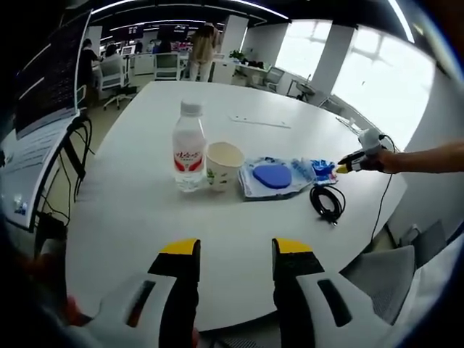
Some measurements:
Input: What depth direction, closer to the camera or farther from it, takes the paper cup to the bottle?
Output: closer
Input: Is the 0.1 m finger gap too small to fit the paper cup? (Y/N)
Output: N
